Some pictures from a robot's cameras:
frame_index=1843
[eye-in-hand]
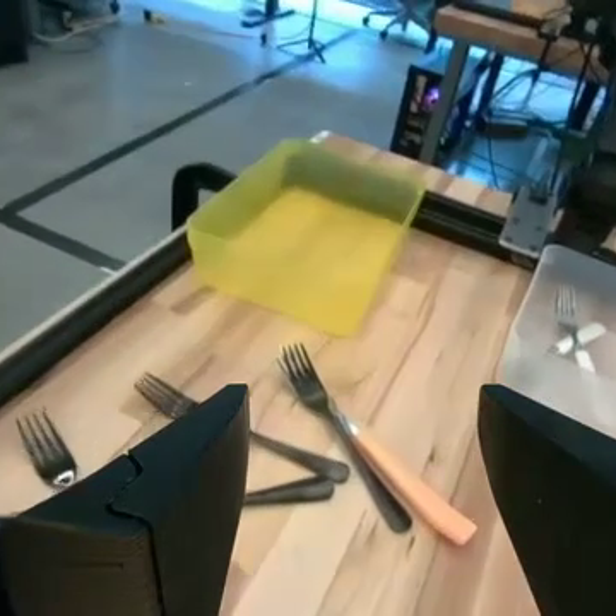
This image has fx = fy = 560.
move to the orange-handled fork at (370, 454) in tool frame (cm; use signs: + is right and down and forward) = (+3.1, +18.6, +25.8)
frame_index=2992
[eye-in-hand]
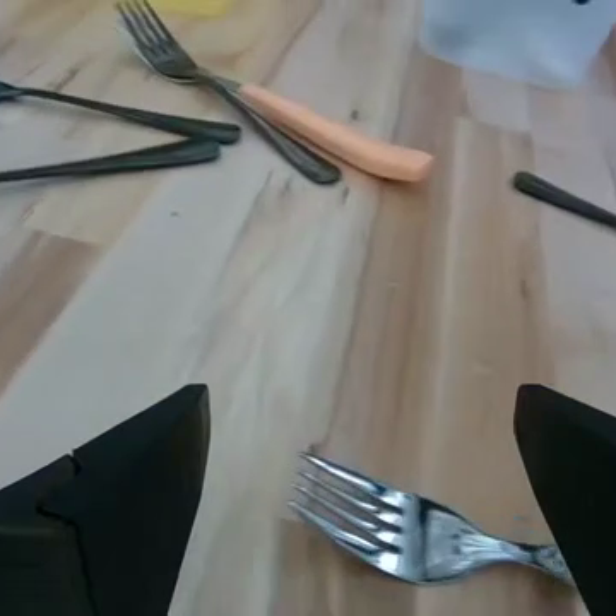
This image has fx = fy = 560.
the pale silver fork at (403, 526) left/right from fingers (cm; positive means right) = +1.4
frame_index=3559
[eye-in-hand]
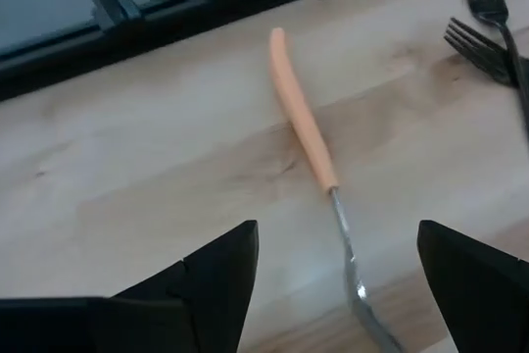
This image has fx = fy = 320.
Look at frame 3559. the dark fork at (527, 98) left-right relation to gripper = right
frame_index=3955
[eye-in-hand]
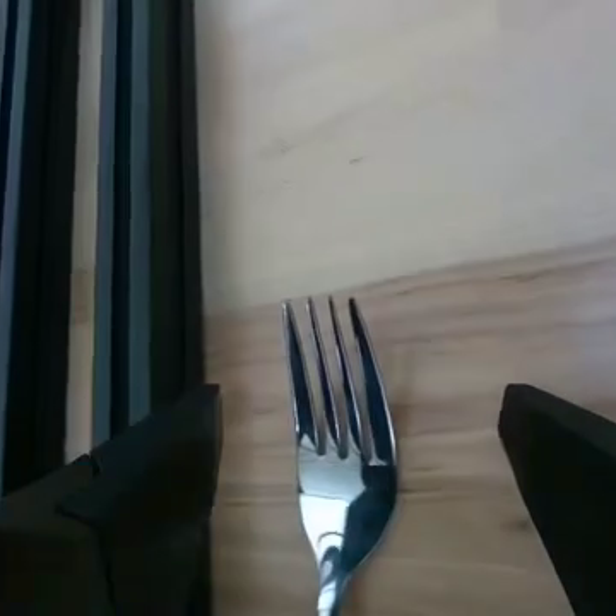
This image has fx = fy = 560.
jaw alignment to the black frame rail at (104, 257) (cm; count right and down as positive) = (-6.6, -1.9)
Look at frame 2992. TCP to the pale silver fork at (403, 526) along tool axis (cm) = 2.7
